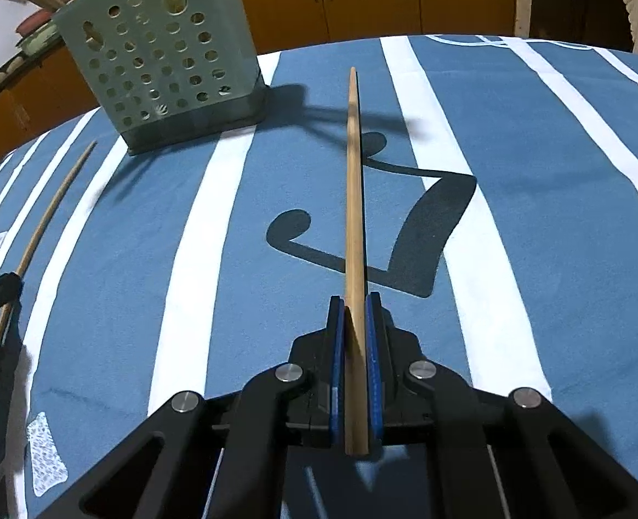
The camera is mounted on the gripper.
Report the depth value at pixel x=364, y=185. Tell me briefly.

About 175 millimetres from the camera.

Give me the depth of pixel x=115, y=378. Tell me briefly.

About 138 millimetres from the camera.

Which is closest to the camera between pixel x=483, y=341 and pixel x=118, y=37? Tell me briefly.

pixel x=483, y=341

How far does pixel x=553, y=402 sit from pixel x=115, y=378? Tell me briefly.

That's roughly 190 millimetres.

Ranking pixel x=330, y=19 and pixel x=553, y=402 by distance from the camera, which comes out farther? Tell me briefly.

I'd go with pixel x=330, y=19.

